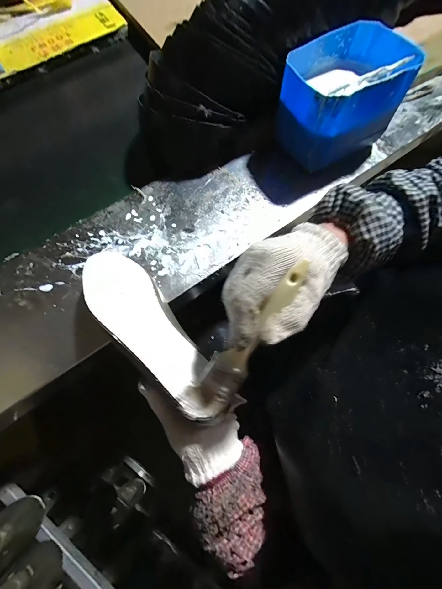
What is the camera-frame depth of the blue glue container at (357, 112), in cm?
42.6
